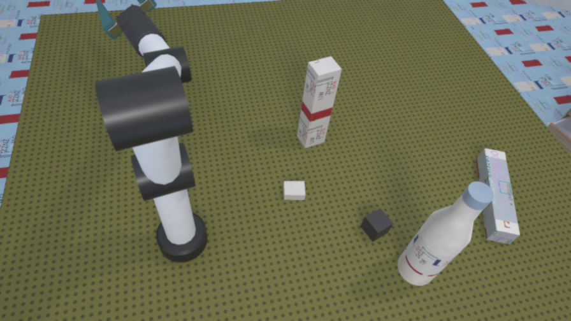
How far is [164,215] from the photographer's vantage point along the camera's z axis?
1.783 ft

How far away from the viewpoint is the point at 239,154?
770 millimetres

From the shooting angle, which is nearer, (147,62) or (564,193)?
(147,62)

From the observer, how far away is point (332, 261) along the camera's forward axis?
25.66 inches

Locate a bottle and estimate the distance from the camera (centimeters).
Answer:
[443, 235], 52.4 centimeters

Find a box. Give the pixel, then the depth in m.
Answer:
(503, 200), 0.706 m

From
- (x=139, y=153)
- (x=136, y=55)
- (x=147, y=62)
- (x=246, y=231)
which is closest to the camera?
(x=139, y=153)

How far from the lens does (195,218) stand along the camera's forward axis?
0.641 metres

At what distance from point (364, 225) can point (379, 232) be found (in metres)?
0.033

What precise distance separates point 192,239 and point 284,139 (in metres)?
0.285

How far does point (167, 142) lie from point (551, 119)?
7.815 feet

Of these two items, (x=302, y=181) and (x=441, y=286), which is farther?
(x=302, y=181)

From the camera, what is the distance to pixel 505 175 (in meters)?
0.741

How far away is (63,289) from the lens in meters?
0.593

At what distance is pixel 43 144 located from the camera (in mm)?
749

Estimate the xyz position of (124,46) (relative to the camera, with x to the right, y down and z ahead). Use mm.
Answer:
(-377, -268, 937)

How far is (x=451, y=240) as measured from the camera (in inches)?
20.53

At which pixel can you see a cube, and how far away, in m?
[376, 225], 0.660 m

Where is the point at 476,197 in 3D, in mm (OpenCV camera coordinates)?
(223, 44, 467)

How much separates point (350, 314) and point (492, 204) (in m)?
0.322
